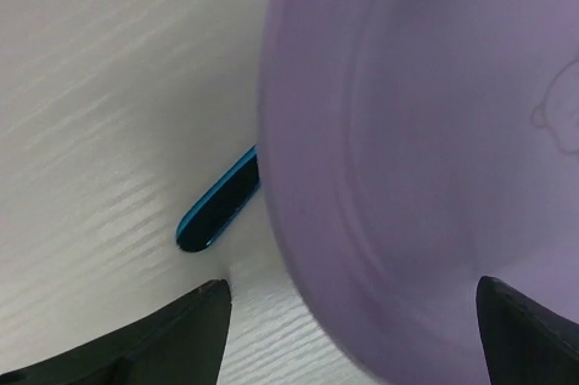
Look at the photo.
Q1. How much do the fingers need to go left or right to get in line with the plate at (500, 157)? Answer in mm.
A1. 47 mm right

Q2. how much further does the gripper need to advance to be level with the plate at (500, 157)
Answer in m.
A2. around 0.033 m

